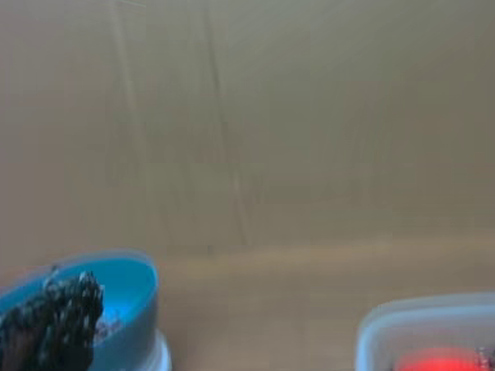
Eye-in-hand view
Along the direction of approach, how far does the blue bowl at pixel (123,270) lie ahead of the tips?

~10.6 inches.

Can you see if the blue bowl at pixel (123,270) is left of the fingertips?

Yes.

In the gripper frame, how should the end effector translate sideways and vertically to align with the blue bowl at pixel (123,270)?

7.7 inches left, then 9.0 inches down.

